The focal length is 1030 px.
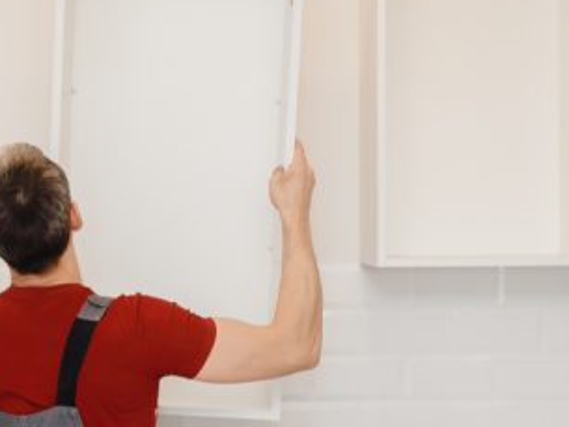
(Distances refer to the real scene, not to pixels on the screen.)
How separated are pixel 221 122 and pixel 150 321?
0.62m

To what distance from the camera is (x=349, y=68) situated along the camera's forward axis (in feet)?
7.47

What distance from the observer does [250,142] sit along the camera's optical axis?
2070 mm

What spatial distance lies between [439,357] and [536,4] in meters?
0.80

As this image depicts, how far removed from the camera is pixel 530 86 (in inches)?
91.2

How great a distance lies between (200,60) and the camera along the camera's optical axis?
2.05 m

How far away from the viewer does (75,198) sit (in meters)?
2.05

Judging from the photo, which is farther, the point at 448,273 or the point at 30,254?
the point at 448,273

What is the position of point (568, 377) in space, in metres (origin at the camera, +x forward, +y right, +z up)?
(2.34, 0.62, -0.36)

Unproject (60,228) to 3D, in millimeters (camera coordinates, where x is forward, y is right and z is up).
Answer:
(1551, -344, -23)

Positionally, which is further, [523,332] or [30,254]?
[523,332]

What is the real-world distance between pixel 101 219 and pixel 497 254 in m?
0.84

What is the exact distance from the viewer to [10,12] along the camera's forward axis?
7.18 ft

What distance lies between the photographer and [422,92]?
2292 millimetres

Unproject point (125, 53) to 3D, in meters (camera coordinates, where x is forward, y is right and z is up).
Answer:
(2.04, -0.32, 0.32)

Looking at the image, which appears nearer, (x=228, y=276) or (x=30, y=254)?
(x=30, y=254)

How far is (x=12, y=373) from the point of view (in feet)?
5.03

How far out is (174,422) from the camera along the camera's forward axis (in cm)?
222

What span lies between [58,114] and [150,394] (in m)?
0.59

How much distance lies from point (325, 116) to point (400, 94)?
169mm

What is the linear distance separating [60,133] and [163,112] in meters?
0.23
